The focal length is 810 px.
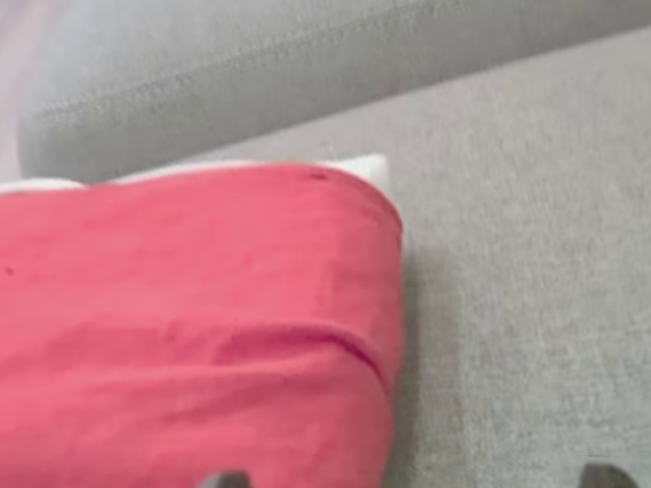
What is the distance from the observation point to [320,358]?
140 millimetres

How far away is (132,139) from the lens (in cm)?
52.7

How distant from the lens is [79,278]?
0.164 metres

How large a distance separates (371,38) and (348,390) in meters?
0.374

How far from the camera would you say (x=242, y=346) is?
142 millimetres

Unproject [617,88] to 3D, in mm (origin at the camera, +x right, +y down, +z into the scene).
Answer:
(91, -48, 259)

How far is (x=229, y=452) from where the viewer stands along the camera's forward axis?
0.407 feet

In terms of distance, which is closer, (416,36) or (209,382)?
(209,382)

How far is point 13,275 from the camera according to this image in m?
0.169

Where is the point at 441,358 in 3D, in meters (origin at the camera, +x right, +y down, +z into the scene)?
(0.025, 0.025, 0.176)

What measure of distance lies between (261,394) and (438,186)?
12.1cm

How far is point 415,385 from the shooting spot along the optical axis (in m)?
0.172

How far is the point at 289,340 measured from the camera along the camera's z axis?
0.143m

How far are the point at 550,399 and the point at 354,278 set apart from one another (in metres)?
0.046

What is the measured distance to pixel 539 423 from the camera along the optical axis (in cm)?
15.2

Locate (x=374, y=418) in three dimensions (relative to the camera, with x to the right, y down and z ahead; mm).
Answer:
(9, 31, 141)

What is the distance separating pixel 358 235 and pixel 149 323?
0.048 m

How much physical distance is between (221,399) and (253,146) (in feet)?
0.678

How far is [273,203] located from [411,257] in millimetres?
49
